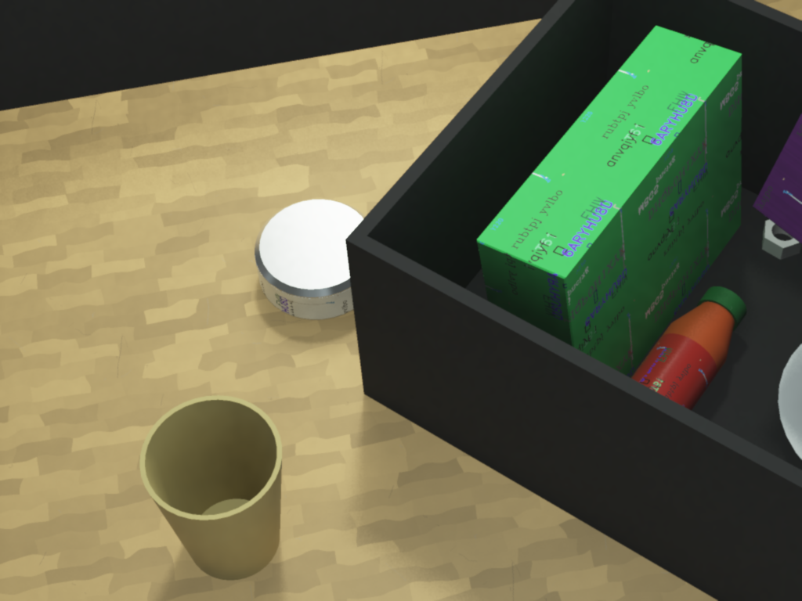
Am I right that point (431, 130) is closer to the camera than the box at (626, 204), or not? Yes or no? no
Along the viewing direction, how far away is the nut at (777, 244)? The camera is 1119 mm from the nut at (777, 244).
Tell me the distance between the camera and the can at (308, 258). The can at (308, 258) sits about 1107 mm away.
Depth estimate for the cup at (218, 477), please. 1019 mm.
